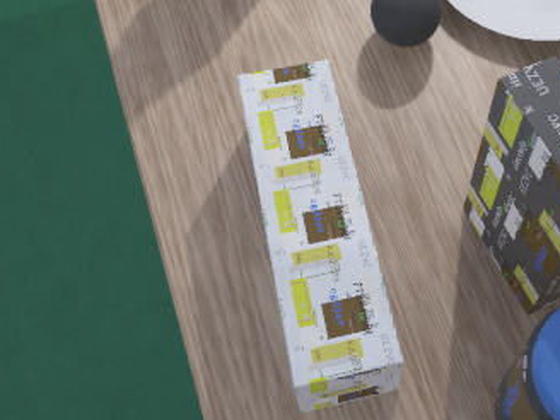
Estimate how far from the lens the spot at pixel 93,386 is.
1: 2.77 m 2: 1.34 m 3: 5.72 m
2
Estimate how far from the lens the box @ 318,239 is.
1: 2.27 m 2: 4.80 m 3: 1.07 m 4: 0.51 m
4
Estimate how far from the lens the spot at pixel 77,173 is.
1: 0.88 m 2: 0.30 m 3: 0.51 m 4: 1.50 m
4
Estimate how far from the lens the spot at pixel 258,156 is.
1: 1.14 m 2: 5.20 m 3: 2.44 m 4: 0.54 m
4
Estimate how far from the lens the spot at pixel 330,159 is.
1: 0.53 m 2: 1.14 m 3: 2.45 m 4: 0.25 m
1
